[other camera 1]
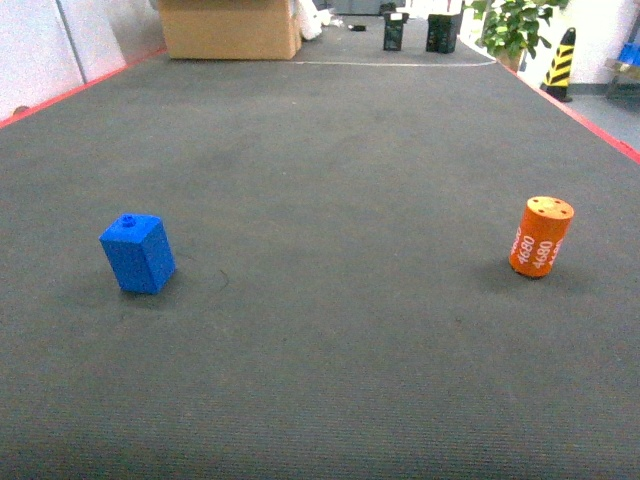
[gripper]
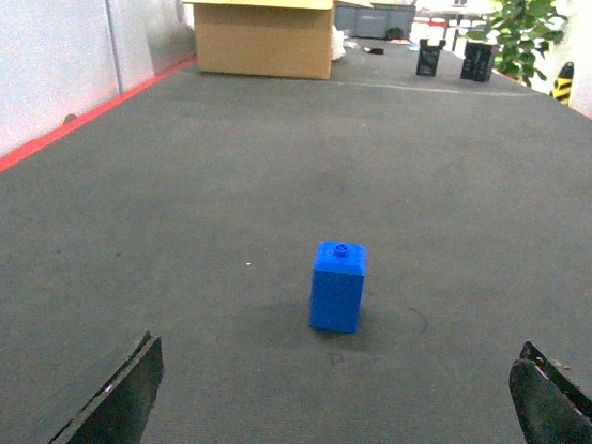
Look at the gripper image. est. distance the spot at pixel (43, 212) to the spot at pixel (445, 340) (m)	0.526
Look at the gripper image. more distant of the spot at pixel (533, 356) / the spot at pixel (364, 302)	spot at pixel (364, 302)
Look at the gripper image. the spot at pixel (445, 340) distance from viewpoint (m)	0.386
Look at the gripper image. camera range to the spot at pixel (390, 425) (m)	0.309
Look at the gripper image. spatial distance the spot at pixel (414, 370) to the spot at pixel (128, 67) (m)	1.208
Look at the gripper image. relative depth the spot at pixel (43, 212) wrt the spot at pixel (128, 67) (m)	-0.674
